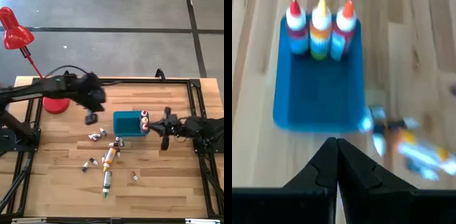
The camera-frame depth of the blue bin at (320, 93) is thirty-five centimetres.
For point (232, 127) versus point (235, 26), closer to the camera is point (232, 127).
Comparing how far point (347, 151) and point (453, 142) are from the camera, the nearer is point (347, 151).
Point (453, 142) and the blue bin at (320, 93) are twenty-four centimetres apart.
